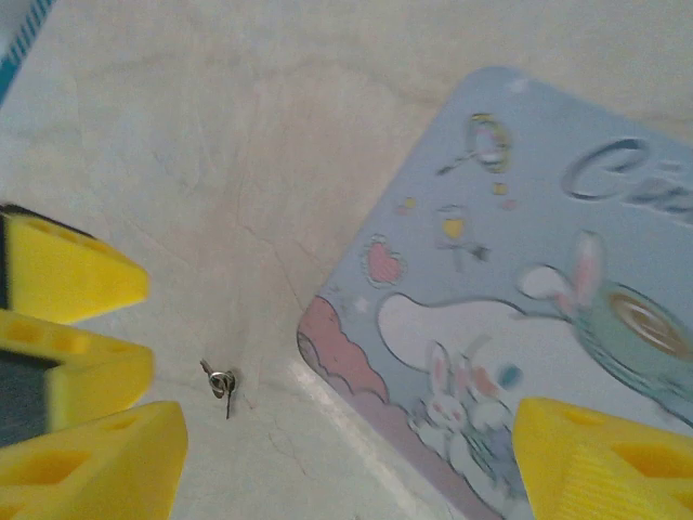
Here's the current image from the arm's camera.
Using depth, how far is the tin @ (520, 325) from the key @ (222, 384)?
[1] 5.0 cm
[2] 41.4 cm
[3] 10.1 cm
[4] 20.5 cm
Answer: [4]
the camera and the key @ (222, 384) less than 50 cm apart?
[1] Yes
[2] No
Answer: [1]
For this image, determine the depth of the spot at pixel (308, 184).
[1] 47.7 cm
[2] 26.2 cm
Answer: [2]
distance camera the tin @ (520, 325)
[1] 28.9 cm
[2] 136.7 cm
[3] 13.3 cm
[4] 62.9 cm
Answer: [3]
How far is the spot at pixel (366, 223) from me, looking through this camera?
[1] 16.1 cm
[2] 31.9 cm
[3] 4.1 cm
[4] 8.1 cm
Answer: [1]
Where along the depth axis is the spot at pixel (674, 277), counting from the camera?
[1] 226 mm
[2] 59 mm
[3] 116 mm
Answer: [3]
